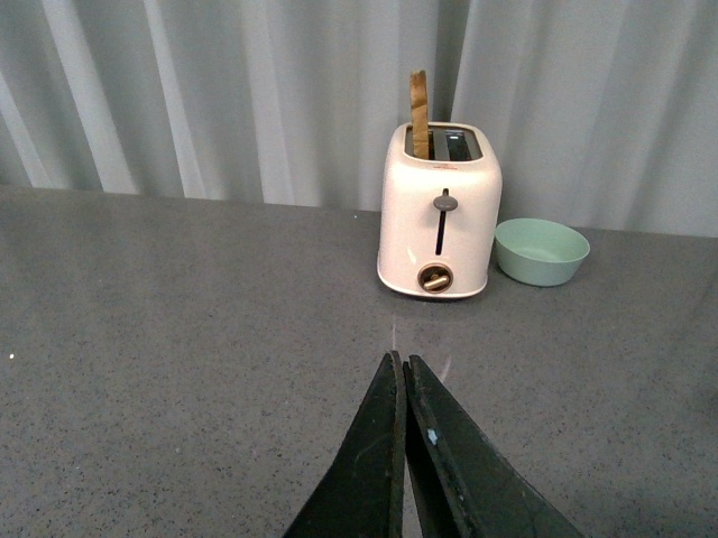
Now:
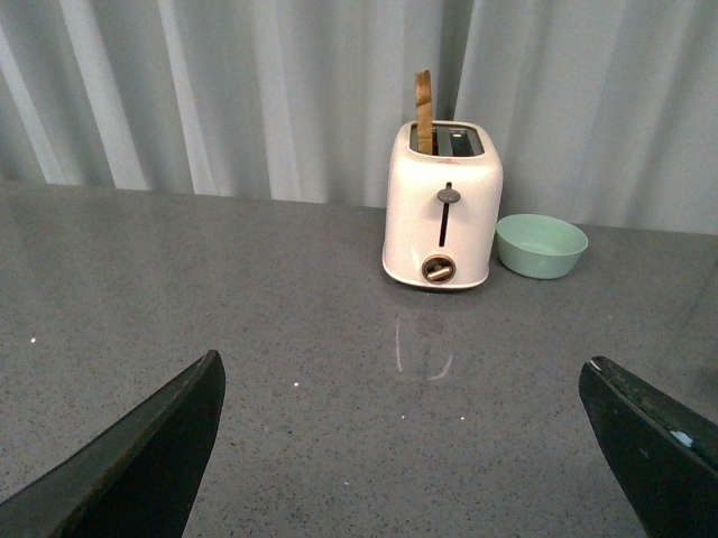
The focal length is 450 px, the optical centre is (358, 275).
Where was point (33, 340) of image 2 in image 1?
[11, 356]
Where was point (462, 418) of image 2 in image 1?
hidden
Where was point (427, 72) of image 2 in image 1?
[423, 72]
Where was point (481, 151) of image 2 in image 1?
[479, 155]
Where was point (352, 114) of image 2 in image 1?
[346, 115]
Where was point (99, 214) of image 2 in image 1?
[86, 219]
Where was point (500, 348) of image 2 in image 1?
[500, 361]
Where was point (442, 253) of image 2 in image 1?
[439, 262]
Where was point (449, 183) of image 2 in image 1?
[446, 189]
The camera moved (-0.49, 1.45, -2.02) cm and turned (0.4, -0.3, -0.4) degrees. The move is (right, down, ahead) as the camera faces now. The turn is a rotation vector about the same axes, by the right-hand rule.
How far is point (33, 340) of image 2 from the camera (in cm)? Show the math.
Same point in image 1: (11, 356)
Lens distortion: small
With the camera's turn undone = (11, 356) rotated by (-0.4, 0.3, 0.4) degrees = (14, 357)
Disparity in x = 14 − 33 = -19 px
Pixels from centre = 14 − 358 = -344 px
Depth = (focal length × move right − pixels from centre × move ahead) / disparity = (450 × (-0.49) − (-344) × (-2.02)) / (-19) = (-220.5 − 694.88) / (-19) = -915.38 / (-19) = 48.2 cm
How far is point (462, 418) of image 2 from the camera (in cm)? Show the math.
Same point in image 1: hidden, so can't triangulate
Depth ≈ 39.2 cm
